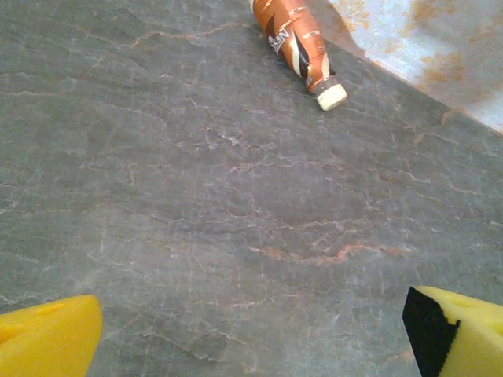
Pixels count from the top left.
In the wrist camera, up or down from the end effector centerline, how far is the bottle?
a) 7 cm up
b) 7 cm down
a)
how far away is the bottle from the camera in this shot
a) 35 cm
b) 17 cm
c) 8 cm
a)
Relative to the TCP, is the bottle off to the right?
a) No
b) Yes
b)
